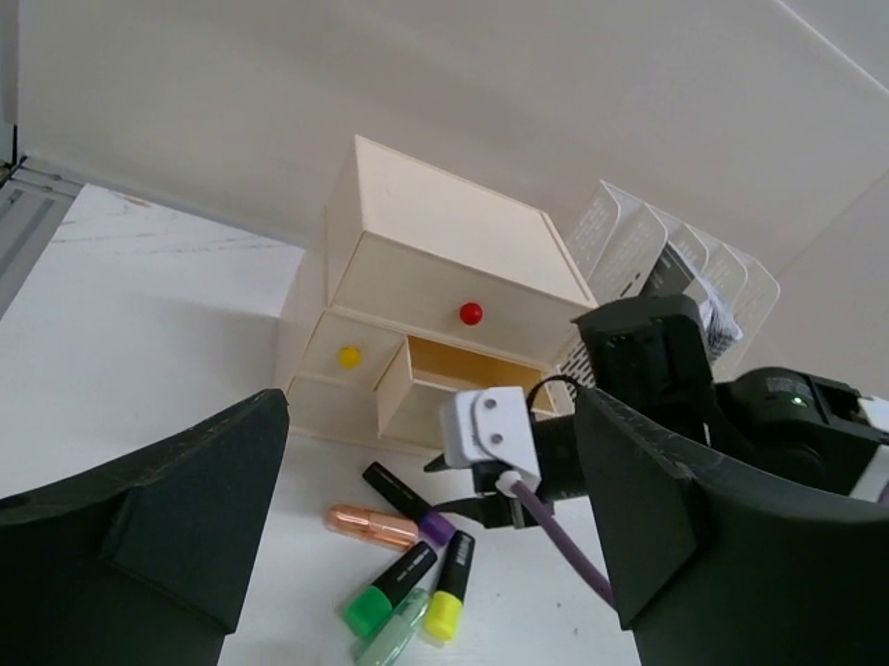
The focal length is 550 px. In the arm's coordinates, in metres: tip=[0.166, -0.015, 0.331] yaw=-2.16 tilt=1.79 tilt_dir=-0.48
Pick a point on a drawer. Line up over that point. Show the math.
Drawer: pixel (350, 353)
Going straight down, the gripper lands: below the picture
Offset right in the picture ≈ 0.015 m
Offset up in the picture ≈ 0.253 m
Picture right, in the arm's axes = (cos(yaw), sin(yaw)) = (cos(-2.16), sin(-2.16)) = (-0.556, -0.831)
Picture up, in the arm's axes = (-sin(yaw), cos(yaw)) = (0.831, -0.556)
Move = offset right × picture right + offset up × picture up = 0.015 × (-0.556, -0.831) + 0.253 × (0.831, -0.556) = (0.202, -0.153) m
New position = tip + move = (0.166, -0.015) + (0.202, -0.153) = (0.368, -0.168) m
Distance to move = √(0.202² + (-0.153)²) = 0.253 m
Lined up before the move (within 0.02 m)? 0.253 ≥ 0.02, so no
